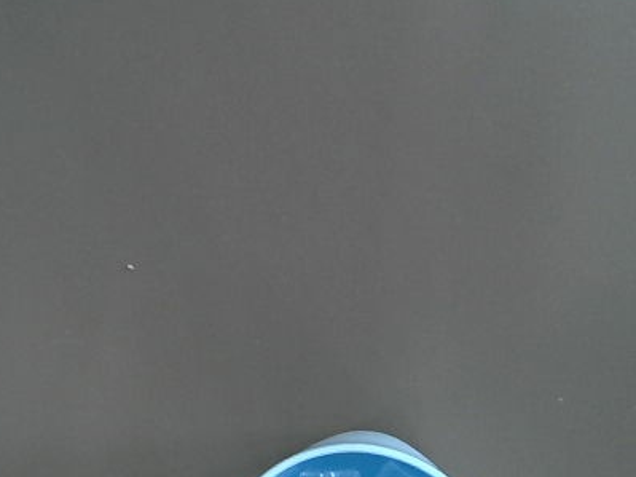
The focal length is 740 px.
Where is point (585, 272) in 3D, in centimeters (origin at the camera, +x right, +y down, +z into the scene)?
(9.4, 1.2, 26.7)

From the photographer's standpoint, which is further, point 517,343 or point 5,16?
point 5,16

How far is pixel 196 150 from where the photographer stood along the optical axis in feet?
0.932

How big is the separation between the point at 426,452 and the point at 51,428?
5.69 inches

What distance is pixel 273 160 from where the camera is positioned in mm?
281

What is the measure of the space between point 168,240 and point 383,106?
96 millimetres

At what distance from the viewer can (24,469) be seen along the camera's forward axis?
279 mm

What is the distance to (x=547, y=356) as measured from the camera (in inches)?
10.45

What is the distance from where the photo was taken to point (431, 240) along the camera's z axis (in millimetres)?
273

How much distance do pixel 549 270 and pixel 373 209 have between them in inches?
2.57

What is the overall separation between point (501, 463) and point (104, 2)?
0.759ft

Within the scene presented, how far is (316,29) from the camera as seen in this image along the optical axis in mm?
284

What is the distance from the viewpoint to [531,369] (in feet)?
0.871

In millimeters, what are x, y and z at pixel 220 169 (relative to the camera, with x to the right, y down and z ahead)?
(-37, -26, 282)

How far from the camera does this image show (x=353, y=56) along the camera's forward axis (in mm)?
282

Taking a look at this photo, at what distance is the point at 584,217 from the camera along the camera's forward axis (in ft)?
0.882

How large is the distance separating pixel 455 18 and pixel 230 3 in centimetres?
8.5

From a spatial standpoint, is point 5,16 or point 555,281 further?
point 5,16

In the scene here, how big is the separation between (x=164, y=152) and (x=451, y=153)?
0.108 meters

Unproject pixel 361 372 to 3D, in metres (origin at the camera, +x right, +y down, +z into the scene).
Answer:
(0.016, 0.049, 0.271)
